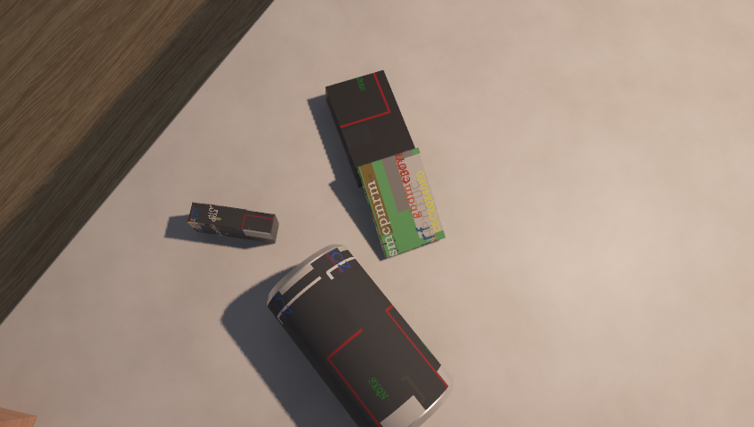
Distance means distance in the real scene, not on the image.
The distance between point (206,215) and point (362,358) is 15.0 centimeters.
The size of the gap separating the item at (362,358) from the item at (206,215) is 3.6 centimeters.
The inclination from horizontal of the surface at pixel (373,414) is 40°.
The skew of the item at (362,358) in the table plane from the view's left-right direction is 51°.
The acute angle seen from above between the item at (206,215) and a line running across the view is 8°.
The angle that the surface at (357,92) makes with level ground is 0°.
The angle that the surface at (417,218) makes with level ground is 20°.
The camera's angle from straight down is 16°.
